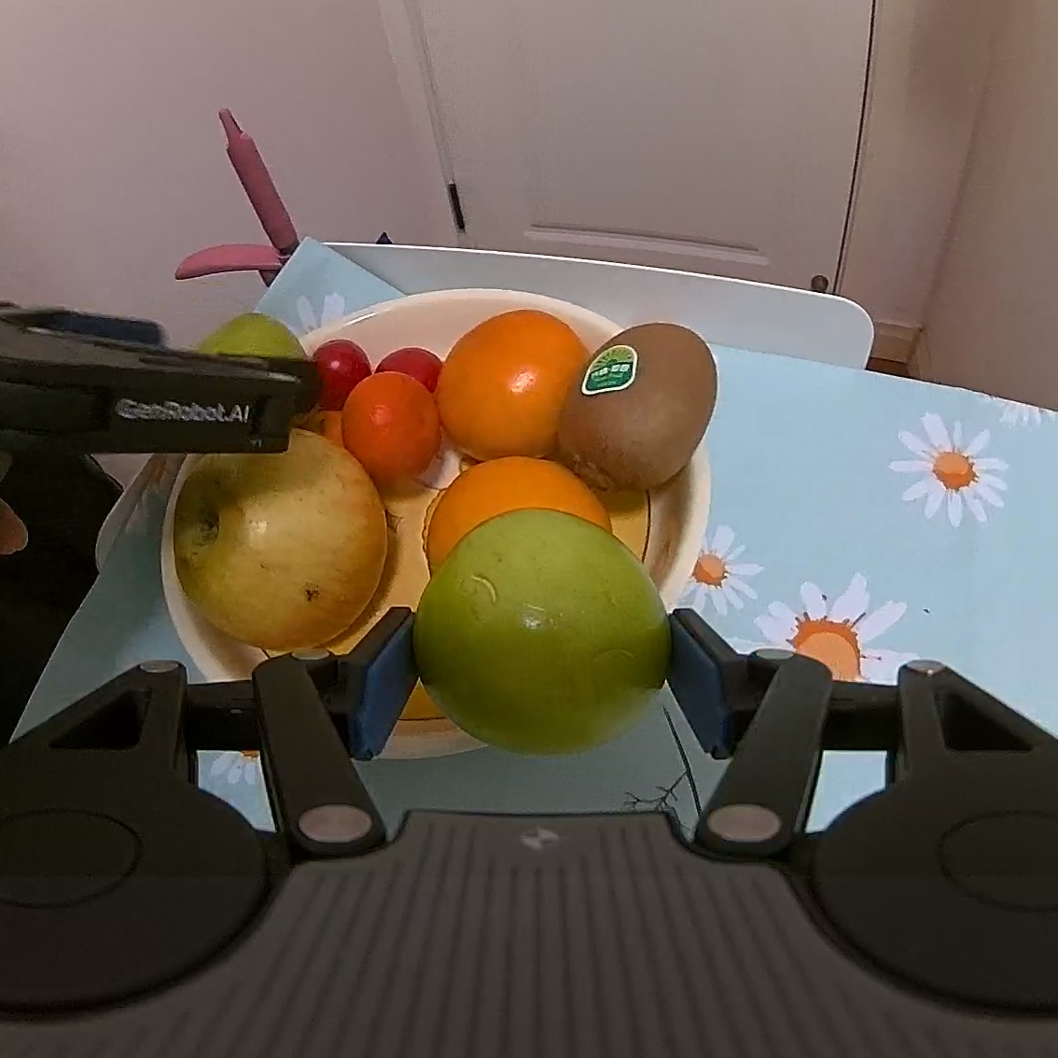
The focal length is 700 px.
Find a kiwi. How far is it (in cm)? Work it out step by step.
Location: (638, 411)
Endpoints: (581, 374), (699, 441)
Apparent span = sqrt((699 - 581)**2 + (441 - 374)**2) = 136 px
True span ~ 4.3 cm
Depth = focal length * true span / apparent span = 700 * 4.3 / 136 = 22.1 cm
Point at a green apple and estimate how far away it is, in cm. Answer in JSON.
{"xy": [539, 631], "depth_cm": 11.7}
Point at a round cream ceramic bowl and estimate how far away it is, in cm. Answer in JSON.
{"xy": [669, 525], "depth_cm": 22.9}
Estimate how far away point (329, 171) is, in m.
1.04
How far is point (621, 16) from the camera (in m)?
0.94
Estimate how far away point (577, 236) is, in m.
1.34
